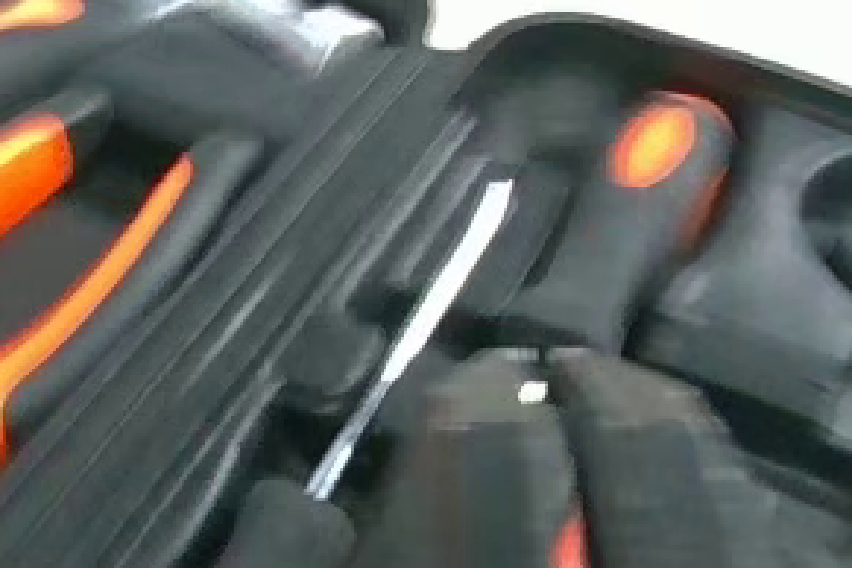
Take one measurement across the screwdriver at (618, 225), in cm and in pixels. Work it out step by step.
Physical size ≈ 2.1 cm
Endpoints: (577, 199), (669, 257)
Size in the image = √((669 − 577)² + (257 − 199)²) = 109 px
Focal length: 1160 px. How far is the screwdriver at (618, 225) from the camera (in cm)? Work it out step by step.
Distance from the camera = focal length × physical size / size in the image = 1160 × 2.1 / 109 = 22.3 cm
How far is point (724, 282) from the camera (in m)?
0.213
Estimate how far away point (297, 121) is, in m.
0.222
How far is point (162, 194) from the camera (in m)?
0.199
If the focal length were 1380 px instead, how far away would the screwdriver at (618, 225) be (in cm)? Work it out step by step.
Distance from the camera = focal length × physical size / size in the image = 1380 × 2.1 / 109 = 26.6 cm
